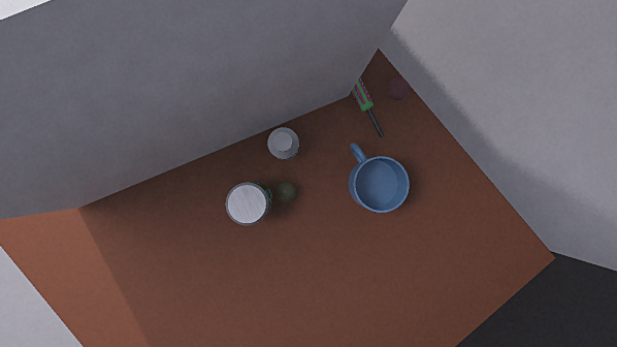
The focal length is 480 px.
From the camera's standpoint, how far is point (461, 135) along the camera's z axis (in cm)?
164.6

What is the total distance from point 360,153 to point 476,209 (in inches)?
9.78

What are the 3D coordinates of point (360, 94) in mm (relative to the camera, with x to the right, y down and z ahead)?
(91, -138, 832)

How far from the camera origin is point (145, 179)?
0.838 meters

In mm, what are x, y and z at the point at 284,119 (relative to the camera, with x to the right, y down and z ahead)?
(-41, -92, 809)

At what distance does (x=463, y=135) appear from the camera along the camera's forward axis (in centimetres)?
164.6

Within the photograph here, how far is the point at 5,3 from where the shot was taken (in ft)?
0.586

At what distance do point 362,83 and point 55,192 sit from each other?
1.678 ft

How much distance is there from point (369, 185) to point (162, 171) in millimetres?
365

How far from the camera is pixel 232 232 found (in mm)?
852

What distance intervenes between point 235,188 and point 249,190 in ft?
0.068

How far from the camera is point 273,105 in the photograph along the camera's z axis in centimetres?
62.9

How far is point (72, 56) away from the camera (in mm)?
235

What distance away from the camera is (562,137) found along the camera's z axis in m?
1.653

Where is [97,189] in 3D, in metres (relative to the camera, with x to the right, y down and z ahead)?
(-0.316, 0.024, 0.720)

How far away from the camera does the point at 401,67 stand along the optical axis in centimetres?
164.3

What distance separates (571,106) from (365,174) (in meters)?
1.166
